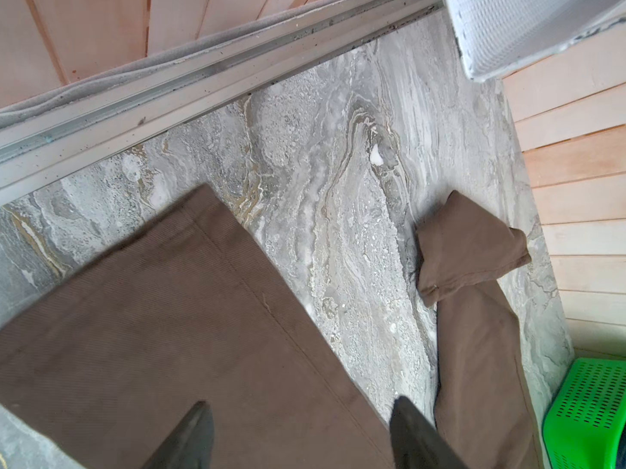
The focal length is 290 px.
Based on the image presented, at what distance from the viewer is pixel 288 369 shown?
0.255 m

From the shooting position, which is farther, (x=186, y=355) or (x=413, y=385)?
(x=413, y=385)

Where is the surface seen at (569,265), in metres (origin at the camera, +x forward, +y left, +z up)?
(0.555, -0.474, -0.055)

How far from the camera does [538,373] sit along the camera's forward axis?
0.514 meters

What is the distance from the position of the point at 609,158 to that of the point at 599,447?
0.399 metres

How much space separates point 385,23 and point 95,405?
430mm

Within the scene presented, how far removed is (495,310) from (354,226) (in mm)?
288

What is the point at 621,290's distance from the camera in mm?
519

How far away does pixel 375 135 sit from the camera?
1.059ft

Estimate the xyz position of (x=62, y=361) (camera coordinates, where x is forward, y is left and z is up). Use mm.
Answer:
(172, 159, -75)

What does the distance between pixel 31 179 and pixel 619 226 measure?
28.44 inches

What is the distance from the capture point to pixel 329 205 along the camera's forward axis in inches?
11.27

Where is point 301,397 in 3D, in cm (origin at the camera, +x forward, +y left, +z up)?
(26.1, 1.1, -14.1)

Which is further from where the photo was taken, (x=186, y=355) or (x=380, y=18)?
(x=380, y=18)

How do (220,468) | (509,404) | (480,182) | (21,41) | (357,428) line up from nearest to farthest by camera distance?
(21,41), (220,468), (357,428), (480,182), (509,404)

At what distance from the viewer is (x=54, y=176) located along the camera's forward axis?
0.177 m

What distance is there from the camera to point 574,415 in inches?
19.31

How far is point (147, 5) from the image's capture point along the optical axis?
0.648 feet

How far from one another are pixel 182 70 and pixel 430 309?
36.3 centimetres

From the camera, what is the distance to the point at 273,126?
258mm

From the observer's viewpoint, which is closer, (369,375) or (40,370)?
(40,370)

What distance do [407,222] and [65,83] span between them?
338 mm

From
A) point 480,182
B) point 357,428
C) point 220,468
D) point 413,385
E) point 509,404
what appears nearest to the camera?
point 220,468
